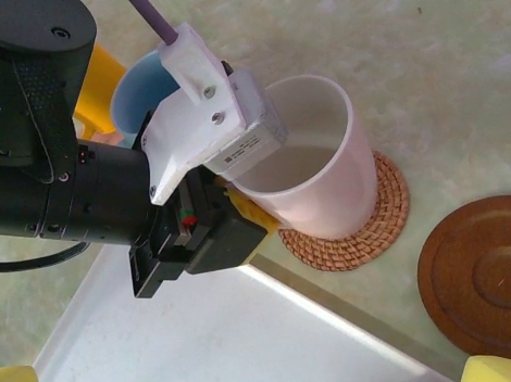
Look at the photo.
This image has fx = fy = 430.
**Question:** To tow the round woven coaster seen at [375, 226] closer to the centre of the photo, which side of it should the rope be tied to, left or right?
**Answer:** left

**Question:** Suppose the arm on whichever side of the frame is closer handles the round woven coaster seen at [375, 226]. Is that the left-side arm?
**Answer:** no

